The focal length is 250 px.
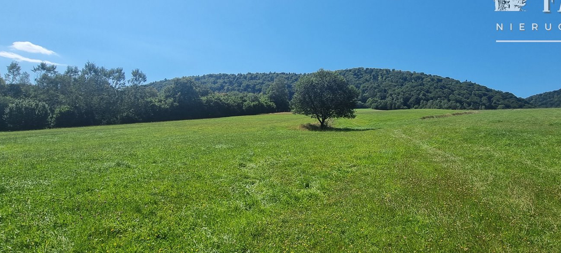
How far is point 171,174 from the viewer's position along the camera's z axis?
41.0 ft

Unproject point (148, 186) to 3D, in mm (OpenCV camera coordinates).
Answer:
(-4940, 2317, 10574)

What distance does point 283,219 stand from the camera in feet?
23.8

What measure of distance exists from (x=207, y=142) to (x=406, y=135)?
63.8ft

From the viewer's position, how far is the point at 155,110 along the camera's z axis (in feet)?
276

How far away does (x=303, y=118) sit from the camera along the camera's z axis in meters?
60.5

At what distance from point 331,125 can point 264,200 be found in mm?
36764

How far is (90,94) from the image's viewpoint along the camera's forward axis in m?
80.8

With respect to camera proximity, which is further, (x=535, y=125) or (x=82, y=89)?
(x=82, y=89)

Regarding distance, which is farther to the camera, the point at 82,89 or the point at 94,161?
the point at 82,89

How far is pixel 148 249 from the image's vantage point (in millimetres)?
6177

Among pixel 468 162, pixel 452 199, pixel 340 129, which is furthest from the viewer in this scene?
pixel 340 129

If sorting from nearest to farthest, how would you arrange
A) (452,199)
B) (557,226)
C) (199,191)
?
(557,226) < (452,199) < (199,191)

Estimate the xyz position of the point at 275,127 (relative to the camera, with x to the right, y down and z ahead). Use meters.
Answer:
(-0.42, 0.11, 42.76)

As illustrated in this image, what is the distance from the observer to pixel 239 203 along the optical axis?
8.60 meters

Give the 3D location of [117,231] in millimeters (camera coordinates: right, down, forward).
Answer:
(-4012, 2642, 7076)

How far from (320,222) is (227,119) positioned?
66812 millimetres

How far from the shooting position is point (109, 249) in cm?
619

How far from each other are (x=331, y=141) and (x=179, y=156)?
12141 millimetres

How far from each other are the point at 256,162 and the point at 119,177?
6.28 metres

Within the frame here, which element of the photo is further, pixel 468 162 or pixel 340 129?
pixel 340 129

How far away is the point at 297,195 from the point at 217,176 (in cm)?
464

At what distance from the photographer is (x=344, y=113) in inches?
1517
